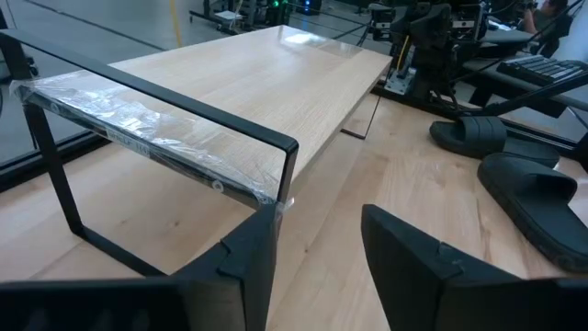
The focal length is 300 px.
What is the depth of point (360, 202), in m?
0.380
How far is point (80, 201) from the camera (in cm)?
29.9
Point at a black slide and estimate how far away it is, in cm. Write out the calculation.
Pixel: (472, 137)
Edge pixels: (429, 130), (541, 144)
Span in the image = √((541 - 429)² + (144 - 130)²) = 113 px
True span ≈ 21.2 cm
Depth = focal length · true span / span in the image = 300 · 21.2 / 113 = 56.3 cm
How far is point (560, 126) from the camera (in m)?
0.668
